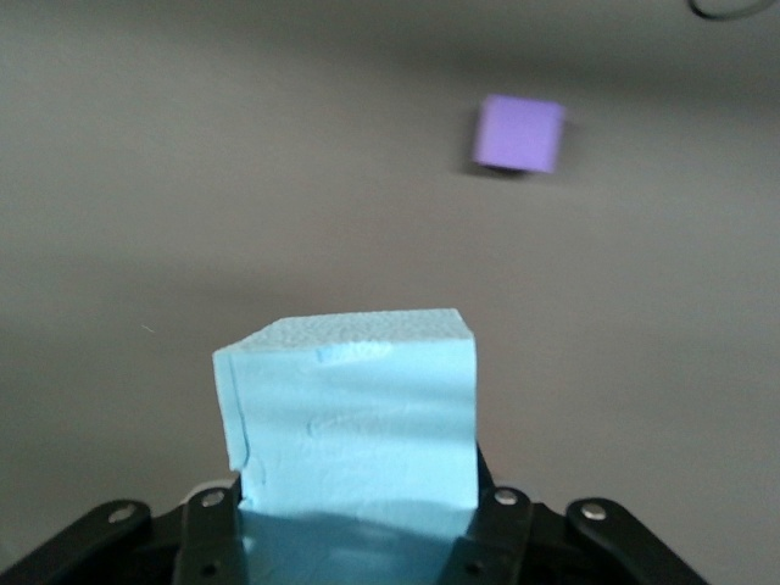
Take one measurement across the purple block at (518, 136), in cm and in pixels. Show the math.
True span ~ 6.2 cm
Edge pixels: (514, 168), (524, 98)
Span in pixels = sqrt((524 - 514)**2 + (168 - 98)**2) = 71 px
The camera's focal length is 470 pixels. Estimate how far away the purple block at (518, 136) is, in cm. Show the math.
Distance = focal length * true span / span in pixels = 470 * 6.2 / 71 = 41.0 cm
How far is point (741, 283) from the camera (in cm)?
51.3
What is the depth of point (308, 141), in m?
0.499
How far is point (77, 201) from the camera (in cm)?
52.4
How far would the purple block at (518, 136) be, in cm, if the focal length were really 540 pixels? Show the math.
Distance = focal length * true span / span in pixels = 540 * 6.2 / 71 = 47.2 cm
